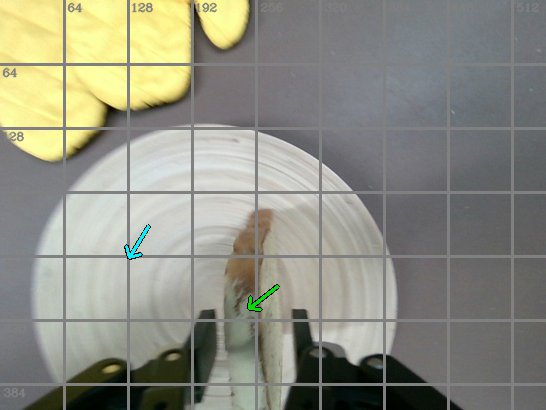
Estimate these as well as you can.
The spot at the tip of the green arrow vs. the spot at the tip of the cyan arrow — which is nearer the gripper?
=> The spot at the tip of the green arrow
